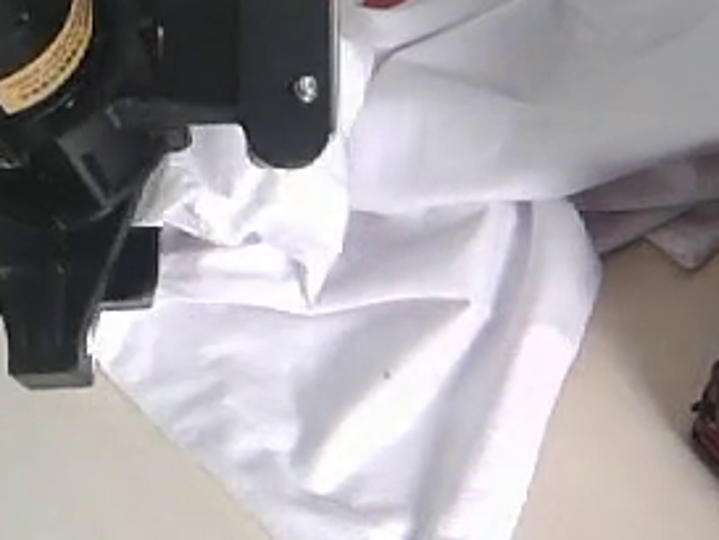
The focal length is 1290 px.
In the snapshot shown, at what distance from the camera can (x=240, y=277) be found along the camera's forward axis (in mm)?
542

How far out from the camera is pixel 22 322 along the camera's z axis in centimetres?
39.7

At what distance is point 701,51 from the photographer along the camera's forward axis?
0.613 metres

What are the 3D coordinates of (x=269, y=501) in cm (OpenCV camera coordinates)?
(-3.4, 9.0, 50.3)

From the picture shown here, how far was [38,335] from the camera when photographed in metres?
0.396

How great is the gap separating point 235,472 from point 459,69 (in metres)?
0.211

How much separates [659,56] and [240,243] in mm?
220

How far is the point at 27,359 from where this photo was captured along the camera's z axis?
0.396 metres

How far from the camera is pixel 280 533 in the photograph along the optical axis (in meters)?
0.497

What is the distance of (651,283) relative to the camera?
1.822 ft

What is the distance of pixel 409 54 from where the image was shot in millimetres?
593

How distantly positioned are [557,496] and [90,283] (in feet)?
0.682

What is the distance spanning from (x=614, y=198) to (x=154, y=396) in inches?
8.62

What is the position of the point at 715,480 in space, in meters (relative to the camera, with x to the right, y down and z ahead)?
(0.142, 0.084, 0.506)

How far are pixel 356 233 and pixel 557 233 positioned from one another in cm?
8.7

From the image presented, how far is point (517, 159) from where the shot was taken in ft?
1.842

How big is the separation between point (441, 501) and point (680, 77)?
9.31 inches

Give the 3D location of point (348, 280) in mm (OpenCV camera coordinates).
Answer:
(-4, 4, 539)
